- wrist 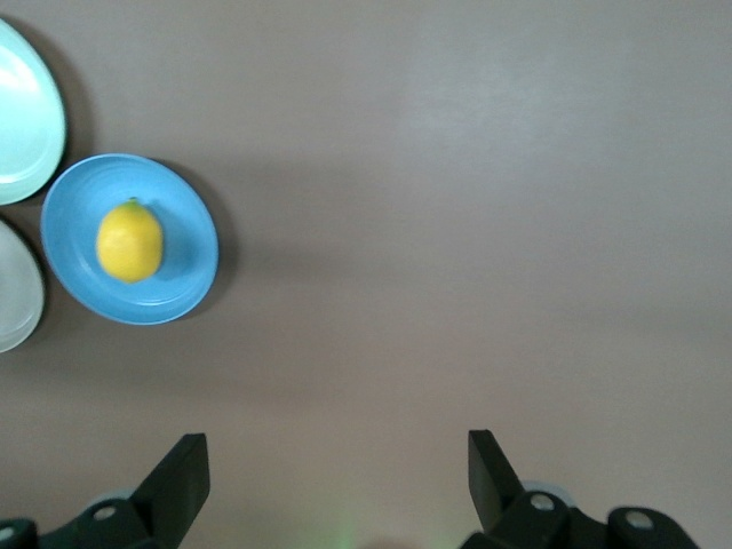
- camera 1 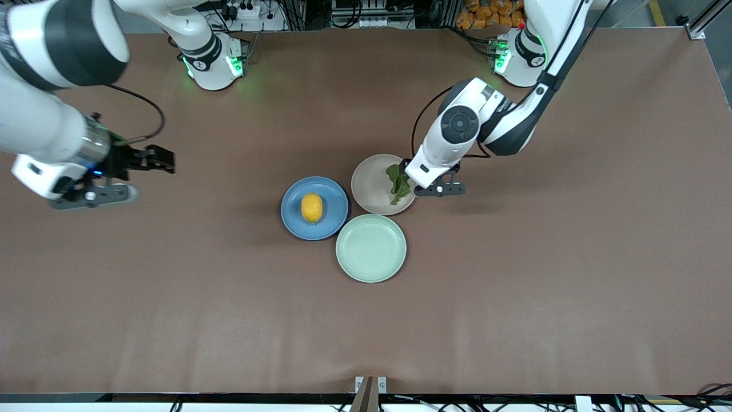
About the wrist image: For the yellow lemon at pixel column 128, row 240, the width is 6.9 cm.
